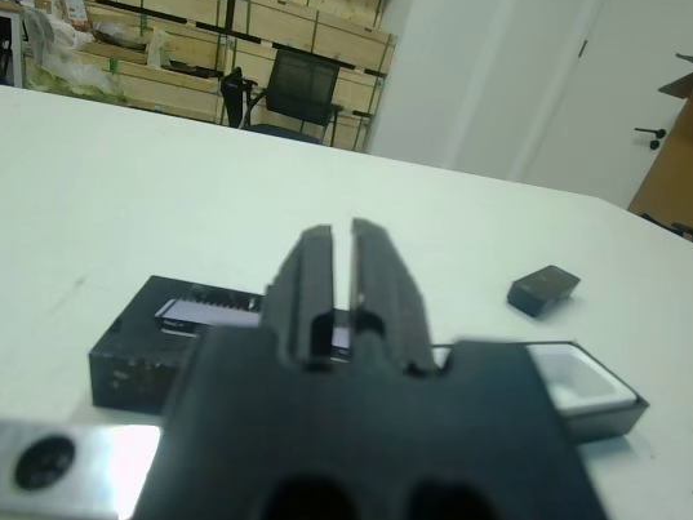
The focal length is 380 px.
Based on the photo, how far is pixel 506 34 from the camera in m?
2.394

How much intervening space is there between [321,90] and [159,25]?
1041mm

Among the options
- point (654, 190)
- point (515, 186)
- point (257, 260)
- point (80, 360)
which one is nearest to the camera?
point (80, 360)

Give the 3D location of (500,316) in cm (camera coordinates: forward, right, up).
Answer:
(27.3, 10.9, -4.1)

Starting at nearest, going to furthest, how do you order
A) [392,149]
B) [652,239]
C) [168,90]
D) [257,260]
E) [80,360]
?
1. [80,360]
2. [257,260]
3. [652,239]
4. [168,90]
5. [392,149]

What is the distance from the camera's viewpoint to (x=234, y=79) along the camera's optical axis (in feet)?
6.570

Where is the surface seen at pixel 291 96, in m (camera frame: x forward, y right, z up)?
(2.195, -0.320, 0.945)

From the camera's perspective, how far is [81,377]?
14.2 centimetres

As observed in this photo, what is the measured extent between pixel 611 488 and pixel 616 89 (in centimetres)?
272.4

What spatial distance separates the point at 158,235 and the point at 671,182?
2231 mm

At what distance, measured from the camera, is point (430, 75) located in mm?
2437

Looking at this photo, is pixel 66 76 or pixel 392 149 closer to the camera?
pixel 66 76

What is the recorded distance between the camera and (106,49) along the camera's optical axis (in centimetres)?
199.6

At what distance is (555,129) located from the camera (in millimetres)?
2566

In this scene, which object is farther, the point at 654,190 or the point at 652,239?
the point at 654,190

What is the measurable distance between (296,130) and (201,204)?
2.175 m

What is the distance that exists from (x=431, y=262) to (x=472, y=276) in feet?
0.118

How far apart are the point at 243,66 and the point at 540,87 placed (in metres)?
1.923

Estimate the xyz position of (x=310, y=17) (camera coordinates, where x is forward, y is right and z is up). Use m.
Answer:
(2.249, -0.213, 1.431)

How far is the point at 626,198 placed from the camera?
207.1 cm

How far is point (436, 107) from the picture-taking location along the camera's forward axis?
252.5 cm

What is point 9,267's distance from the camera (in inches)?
7.28
